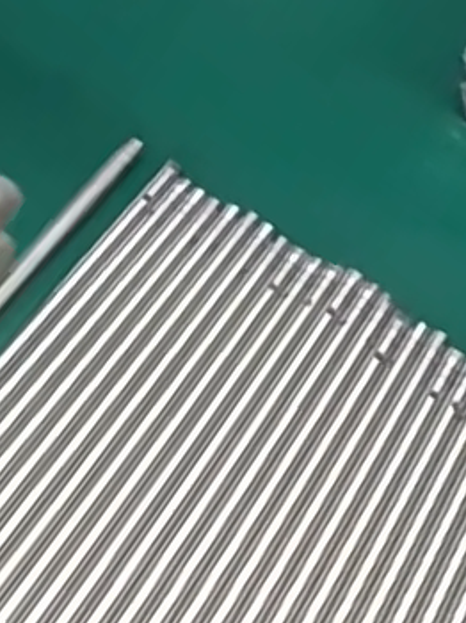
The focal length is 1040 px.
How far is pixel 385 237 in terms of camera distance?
0.568 metres

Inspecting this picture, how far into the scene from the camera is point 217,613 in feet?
1.116

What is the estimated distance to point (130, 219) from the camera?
0.418 meters

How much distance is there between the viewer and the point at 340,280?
1.363ft

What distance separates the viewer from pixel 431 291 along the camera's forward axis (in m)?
0.566

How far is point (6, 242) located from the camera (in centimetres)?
38.1

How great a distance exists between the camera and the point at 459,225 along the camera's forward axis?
555 millimetres

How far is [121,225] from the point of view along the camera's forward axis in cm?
41.5
